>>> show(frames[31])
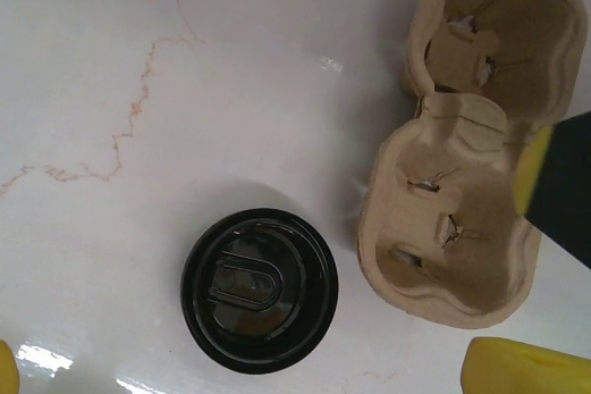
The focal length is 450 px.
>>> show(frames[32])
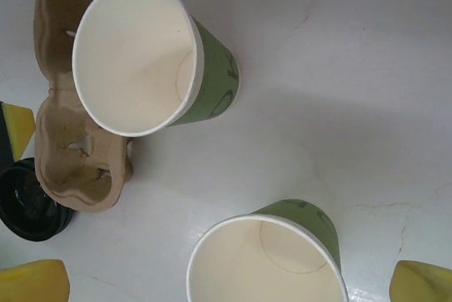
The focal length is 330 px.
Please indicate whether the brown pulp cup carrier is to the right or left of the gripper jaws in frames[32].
left

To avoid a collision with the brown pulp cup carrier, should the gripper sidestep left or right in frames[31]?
left

